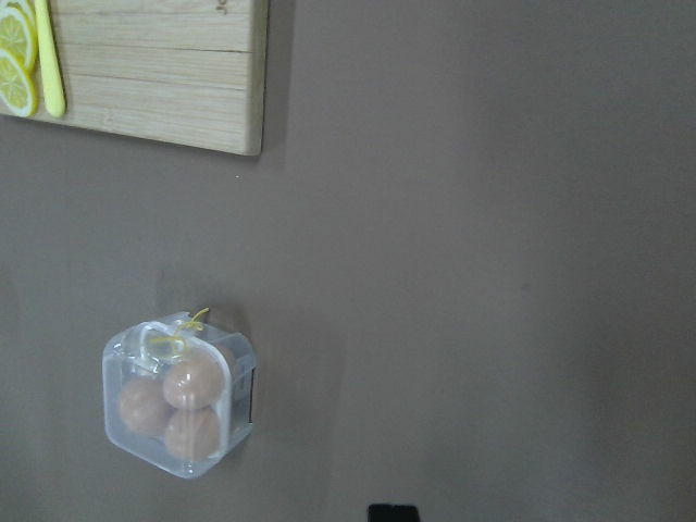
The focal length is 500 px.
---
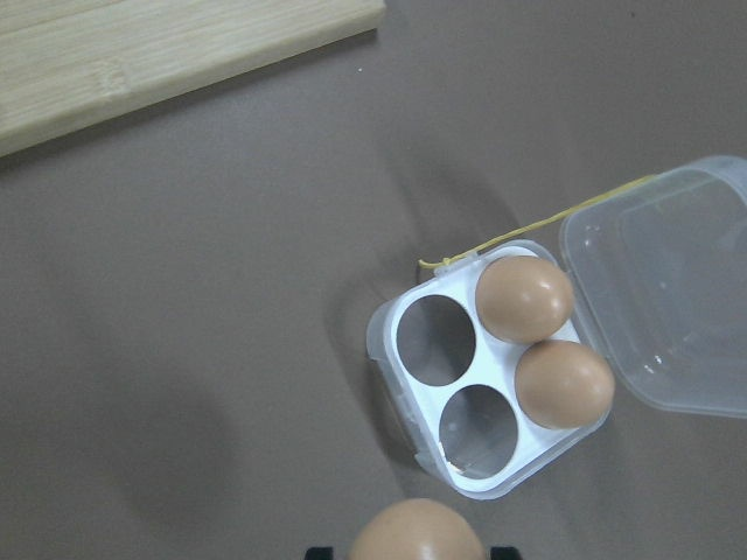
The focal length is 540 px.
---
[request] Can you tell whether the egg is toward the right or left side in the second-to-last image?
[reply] left
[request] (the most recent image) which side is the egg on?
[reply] right
